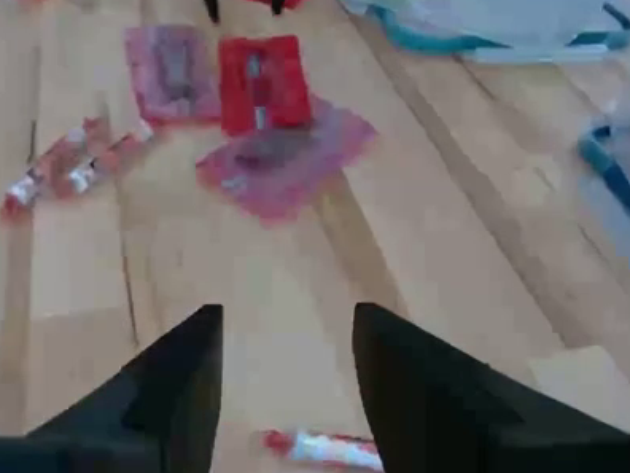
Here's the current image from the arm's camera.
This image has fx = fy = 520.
Let me know how far beyond the surface at 522,277 the surface at 570,54 sits along the viewing direction. No need to be exact.
16 cm
Let me know how far beyond the surface at 358,150 the surface at 261,46 sits along the viewing direction. No need to be exact.
5 cm
If you measured straight from the surface at 46,3 to the surface at 358,150 with a ruler, what would you get? No need to be exact.
28 cm
I'd like the distance from the camera to the surface at 363,94. No need to be exact.
37 cm
Say the depth of the surface at 46,3. No need to be exact.
39 cm
What distance is the surface at 274,39 from the camera at? No need to be exact.
40 cm
